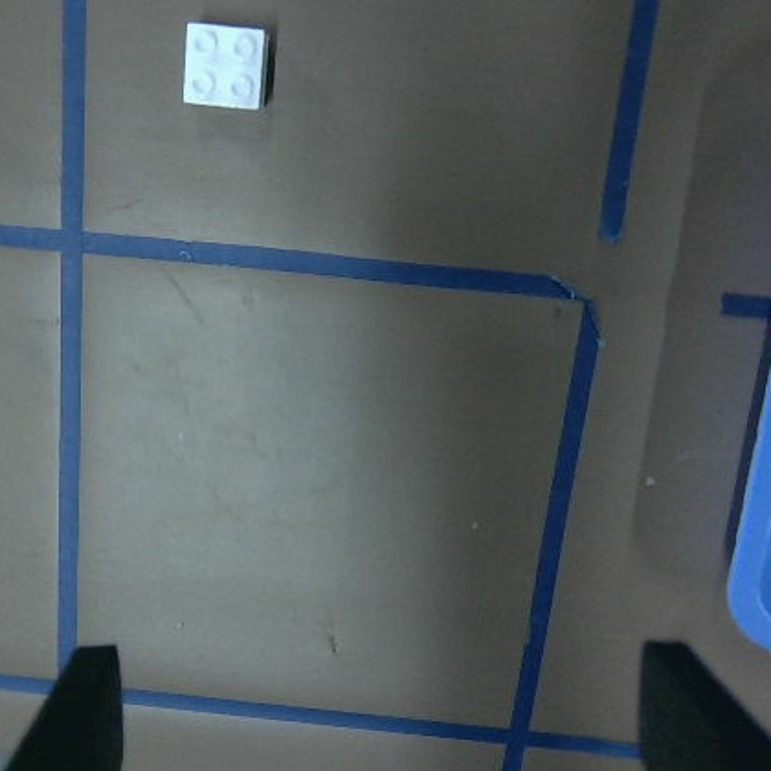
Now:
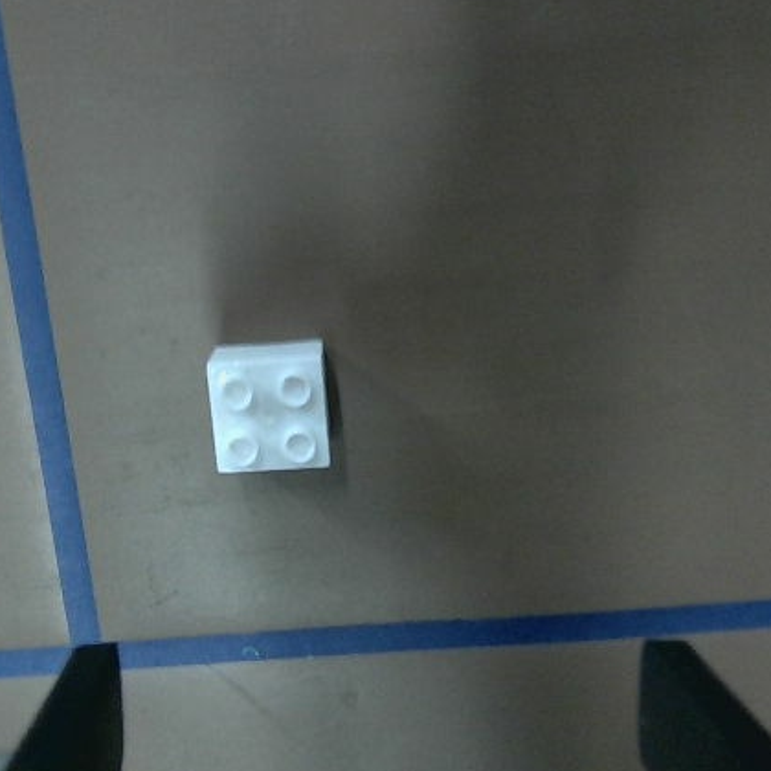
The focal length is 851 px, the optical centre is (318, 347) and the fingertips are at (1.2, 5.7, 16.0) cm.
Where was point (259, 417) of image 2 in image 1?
[217, 65]
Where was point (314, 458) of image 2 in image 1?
[249, 98]
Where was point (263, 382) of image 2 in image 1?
[223, 42]
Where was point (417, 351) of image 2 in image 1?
[329, 49]
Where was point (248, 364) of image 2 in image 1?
[214, 27]
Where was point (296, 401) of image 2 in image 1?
[243, 57]
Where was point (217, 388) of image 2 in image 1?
[191, 41]
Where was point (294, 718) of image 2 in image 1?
[207, 310]
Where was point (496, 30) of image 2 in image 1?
out of view
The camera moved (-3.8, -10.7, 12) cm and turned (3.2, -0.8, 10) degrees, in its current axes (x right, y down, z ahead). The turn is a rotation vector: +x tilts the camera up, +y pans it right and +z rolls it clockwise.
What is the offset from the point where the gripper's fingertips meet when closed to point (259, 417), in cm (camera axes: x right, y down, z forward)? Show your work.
Match in image 1: (217, 65)
Lens distortion: small
With the camera's turn undone = (217, 65) rotated by (-3.2, 0.8, -10) degrees = (188, 137)
Parallax in y = 137 − 417 = -280 px
Pixels from centre = 137 − 347 = -210 px
Depth = (focal length × move down − pixels from centre × move ahead) / parallax = (851 × (-10.7) − (-210) × 12) / (-280) = (-9105.7 − (-2520)) / (-280) = -6585.7 / (-280) = 23.5 cm
Right of the camera = (x − centre x) × depth / focal length = (259 − 318) × 23.5 / 851 = -1.6 cm
Down from the camera = (y − centre y) × depth / focal length = (417 − 347) × 23.5 / 851 = 1.9 cm
From the fingertips = (right, down, depth) − fingertips = (-1.6, 1.9, 23.5) − (1.2, 5.7, 16.0) = (-2.8, -3.8, 7.5) cm
Would the fingertips close on that exact spot? no
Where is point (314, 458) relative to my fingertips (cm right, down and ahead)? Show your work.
Match in image 1: (249, 98)
Lens distortion: small
With the camera's turn undone = (249, 98) rotated by (-3.2, 0.8, -10) degrees = (224, 163)
Parallax in y = 163 − 458 = -295 px
Pixels from centre = 163 − 347 = -184 px
Depth = (focal length × move down − pixels from centre × move ahead) / parallax = (851 × (-10.7) − (-184) × 12) / (-295) = (-9105.7 − (-2208)) / (-295) = -6897.7 / (-295) = 23.4 cm
Right of the camera = (x − centre x) × depth / focal length = (314 − 318) × 23.4 / 851 = -0.1 cm
Down from the camera = (y − centre y) × depth / focal length = (458 − 347) × 23.4 / 851 = 3.1 cm
From the fingertips = (right, down, depth) − fingertips = (-0.1, 3.1, 23.4) − (1.2, 5.7, 16.0) = (-1.3, -2.6, 7.4) cm
Would the fingertips close on that exact spot? no
